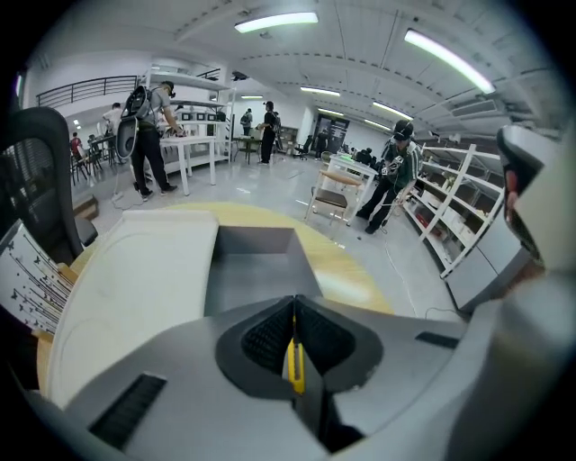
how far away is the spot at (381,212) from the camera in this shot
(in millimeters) 1686 millimeters
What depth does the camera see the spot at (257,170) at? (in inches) 119 inches
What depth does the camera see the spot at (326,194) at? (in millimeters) 1422 millimeters
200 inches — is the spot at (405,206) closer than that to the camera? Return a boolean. true
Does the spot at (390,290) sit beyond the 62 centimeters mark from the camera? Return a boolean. true
